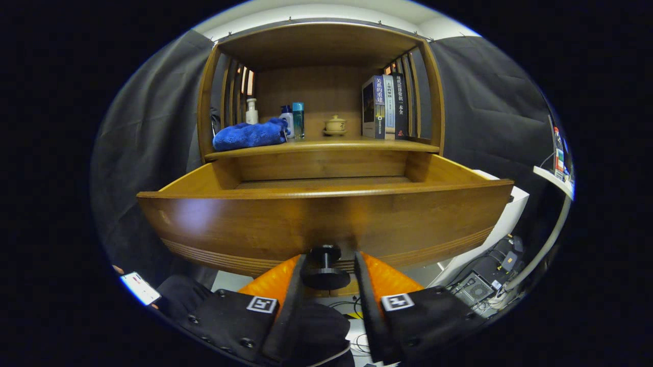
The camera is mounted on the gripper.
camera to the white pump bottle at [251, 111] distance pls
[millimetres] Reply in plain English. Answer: From where the picture was taken, the white pump bottle at [251, 111] is about 516 millimeters away.
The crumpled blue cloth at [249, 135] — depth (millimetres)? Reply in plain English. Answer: The camera sees the crumpled blue cloth at [249, 135] at a depth of 343 millimeters.
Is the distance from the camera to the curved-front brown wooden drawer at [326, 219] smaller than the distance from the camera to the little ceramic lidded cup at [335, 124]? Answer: yes
